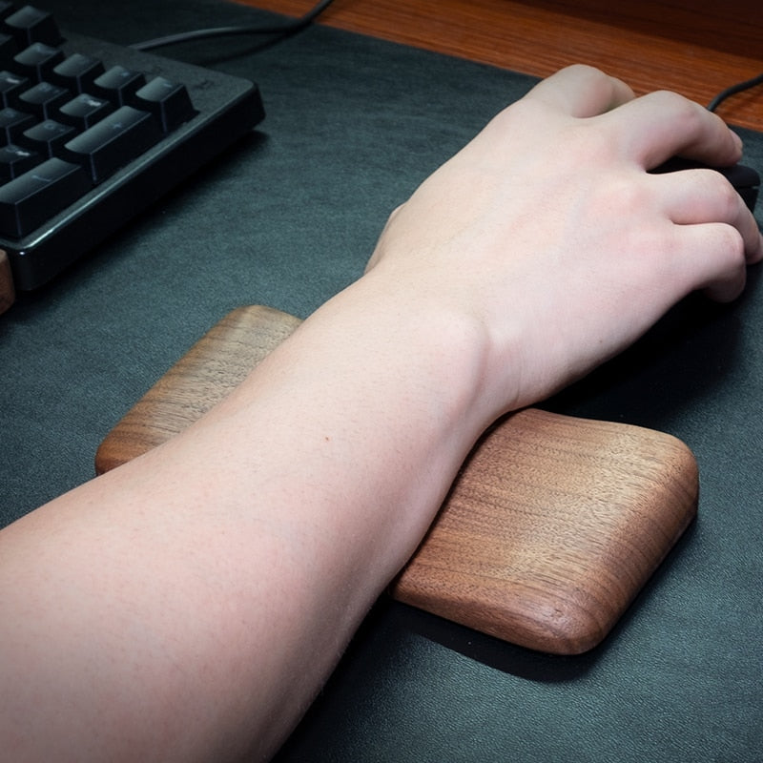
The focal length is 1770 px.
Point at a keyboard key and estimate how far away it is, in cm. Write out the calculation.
Pixel: (113, 142)
Endpoints: (68, 160), (155, 120)
Apparent span = sqrt((155 - 68)^2 + (160 - 120)^2) = 96 px
Physical span ≈ 3.1 cm
Distance = focal length * physical span / apparent span = 1770 * 3.1 / 96 = 57.2 cm
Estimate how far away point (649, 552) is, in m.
0.434
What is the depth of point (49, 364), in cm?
51.8
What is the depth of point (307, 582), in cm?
41.3
